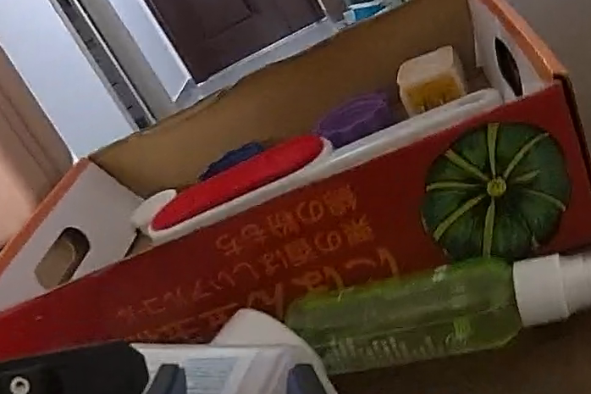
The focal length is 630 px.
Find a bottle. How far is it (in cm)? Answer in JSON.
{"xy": [476, 304], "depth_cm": 19.8}
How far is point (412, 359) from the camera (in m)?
0.218
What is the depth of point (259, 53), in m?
4.746
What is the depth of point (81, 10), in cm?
387.3
